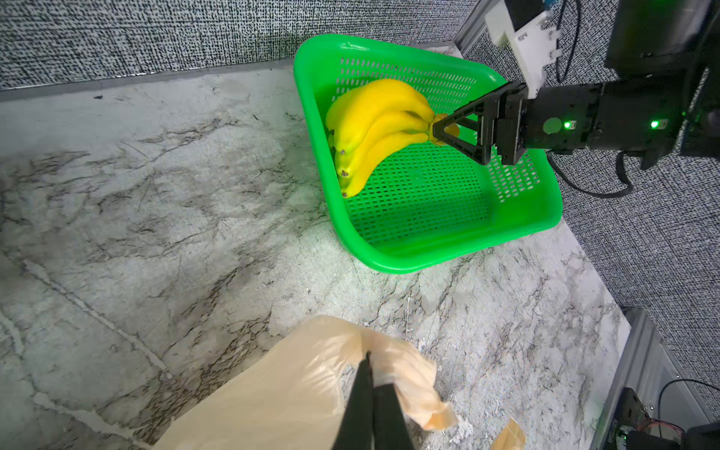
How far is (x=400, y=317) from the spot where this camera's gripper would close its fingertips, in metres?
0.23

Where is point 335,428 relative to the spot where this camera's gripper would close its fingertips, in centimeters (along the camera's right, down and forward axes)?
(-2.9, 11.9, 13.3)

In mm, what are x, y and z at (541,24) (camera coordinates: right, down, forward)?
(152, -169, 220)

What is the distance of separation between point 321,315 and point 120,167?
24.1cm

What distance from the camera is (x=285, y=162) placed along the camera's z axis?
1.043 feet

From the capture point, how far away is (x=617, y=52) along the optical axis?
0.617 ft

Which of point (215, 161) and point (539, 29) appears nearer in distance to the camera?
point (539, 29)

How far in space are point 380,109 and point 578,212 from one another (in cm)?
57.7

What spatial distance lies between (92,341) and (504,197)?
1.707ft

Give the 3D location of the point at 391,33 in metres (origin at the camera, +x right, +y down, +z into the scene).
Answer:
(0.045, -0.344, 0.471)

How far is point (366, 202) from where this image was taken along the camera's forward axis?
1.138 ft

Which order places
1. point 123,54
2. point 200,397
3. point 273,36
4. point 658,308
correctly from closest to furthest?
point 200,397, point 123,54, point 273,36, point 658,308

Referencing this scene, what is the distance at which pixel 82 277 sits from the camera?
20.9 cm

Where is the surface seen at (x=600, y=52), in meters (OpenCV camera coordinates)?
(0.431, -0.309, 0.466)

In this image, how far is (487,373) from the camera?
35.0 centimetres

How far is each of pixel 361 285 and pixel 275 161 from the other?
180 mm

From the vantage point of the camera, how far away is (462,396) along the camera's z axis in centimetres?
32.3

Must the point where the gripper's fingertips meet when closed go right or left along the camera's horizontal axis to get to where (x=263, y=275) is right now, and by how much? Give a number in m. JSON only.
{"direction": "left", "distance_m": 0.111}

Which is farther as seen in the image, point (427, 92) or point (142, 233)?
point (427, 92)

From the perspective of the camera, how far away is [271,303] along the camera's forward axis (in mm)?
261

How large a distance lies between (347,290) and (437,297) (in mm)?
133

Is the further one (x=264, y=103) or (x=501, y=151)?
(x=264, y=103)

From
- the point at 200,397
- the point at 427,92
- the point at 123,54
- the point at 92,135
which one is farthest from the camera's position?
the point at 427,92

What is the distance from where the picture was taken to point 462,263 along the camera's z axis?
39.0 centimetres

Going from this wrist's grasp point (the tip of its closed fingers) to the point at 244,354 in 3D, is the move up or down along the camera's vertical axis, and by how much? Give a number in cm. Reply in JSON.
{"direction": "down", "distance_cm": 6.1}

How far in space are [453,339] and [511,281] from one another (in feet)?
0.53

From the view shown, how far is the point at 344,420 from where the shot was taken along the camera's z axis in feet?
0.21
